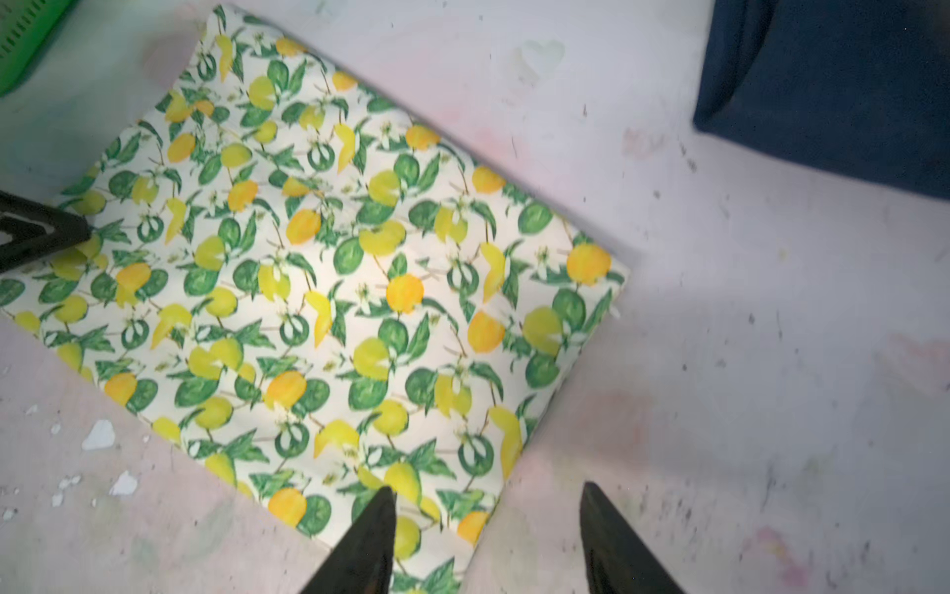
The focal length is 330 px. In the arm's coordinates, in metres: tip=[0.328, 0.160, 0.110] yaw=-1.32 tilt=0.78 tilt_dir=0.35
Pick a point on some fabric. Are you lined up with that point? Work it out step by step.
Fabric: pixel (321, 298)
Spot straight below the gripper: (494, 460)
Error right in the picture ~ -0.105 m
Error up in the picture ~ 0.084 m
Picture right, in the arm's axes = (cos(yaw), sin(yaw)) = (cos(-1.32), sin(-1.32)) = (0.248, -0.969)
Picture up, in the arm's axes = (-sin(yaw), cos(yaw)) = (0.969, 0.248)
Move = error right * picture right + error up * picture up = -0.105 * (0.248, -0.969) + 0.084 * (0.969, 0.248) = (0.055, 0.123) m
New position = tip + move = (0.328, 0.160) + (0.055, 0.123) = (0.383, 0.283) m
Distance to move = sqrt(0.055**2 + 0.123**2) = 0.135 m
Lined up (within 0.02 m)? 0.135 >= 0.02, so no
